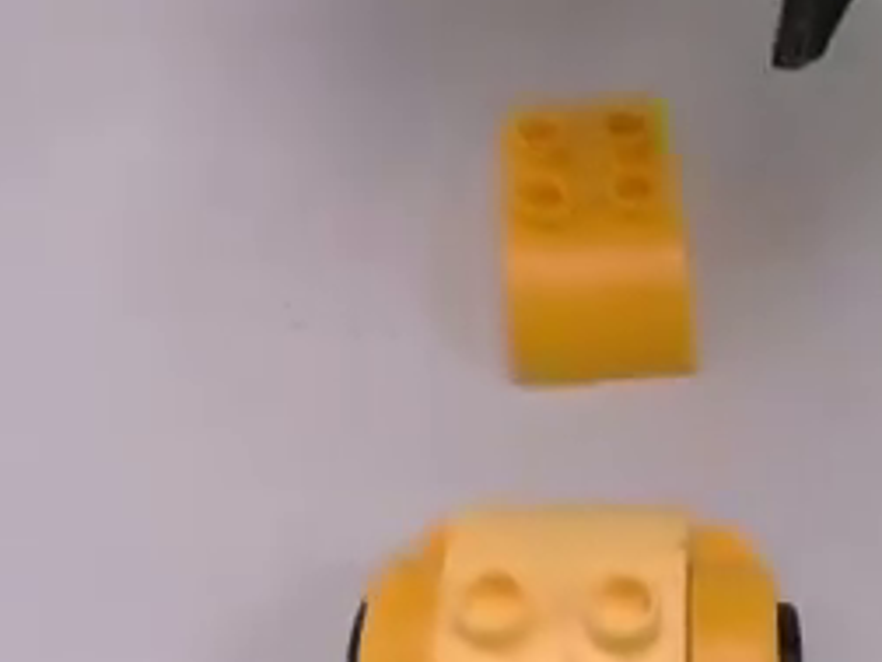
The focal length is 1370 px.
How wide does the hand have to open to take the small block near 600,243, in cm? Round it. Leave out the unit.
3

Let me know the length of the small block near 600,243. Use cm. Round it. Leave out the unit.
5

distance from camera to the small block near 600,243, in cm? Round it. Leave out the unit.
24

